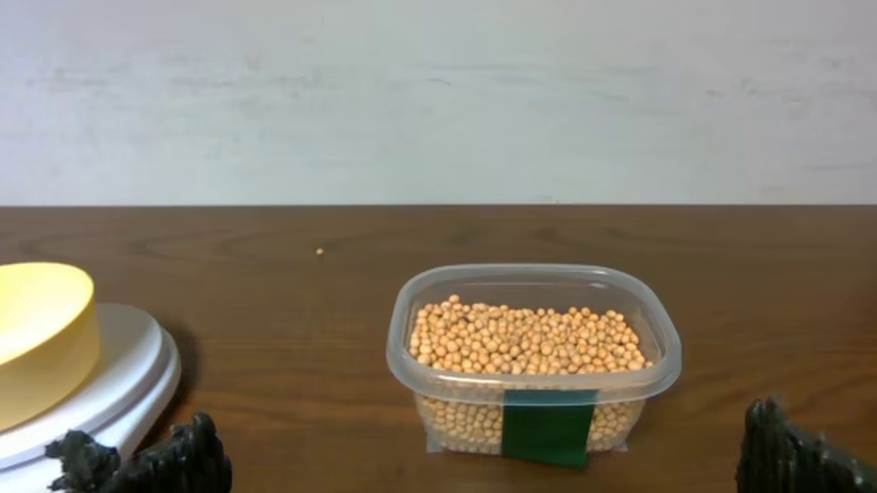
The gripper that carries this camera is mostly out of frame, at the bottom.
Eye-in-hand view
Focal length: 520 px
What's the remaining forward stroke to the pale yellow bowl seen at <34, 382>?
14.1 centimeters
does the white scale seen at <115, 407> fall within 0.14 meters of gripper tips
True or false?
false
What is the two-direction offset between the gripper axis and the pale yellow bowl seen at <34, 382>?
left by 22.3 centimeters, down by 8.2 centimeters
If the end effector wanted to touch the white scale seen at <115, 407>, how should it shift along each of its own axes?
left by 20.1 centimeters, down by 11.2 centimeters, forward by 15.9 centimeters
